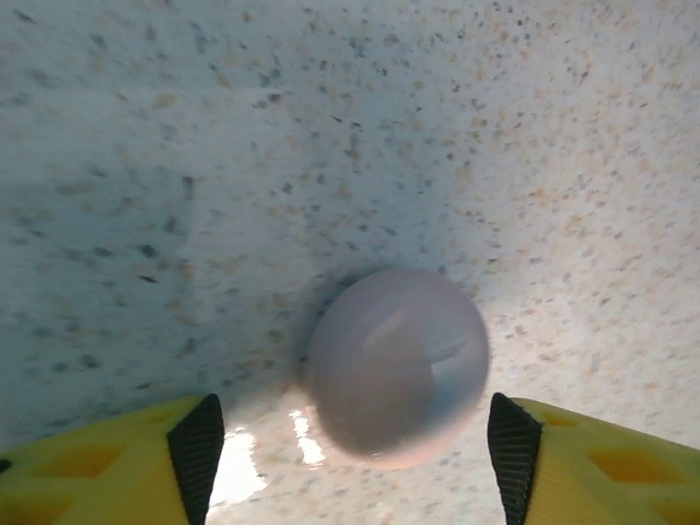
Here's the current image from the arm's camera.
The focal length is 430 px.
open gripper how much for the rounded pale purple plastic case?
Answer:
Roughly 4cm
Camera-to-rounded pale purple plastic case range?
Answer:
Roughly 9cm
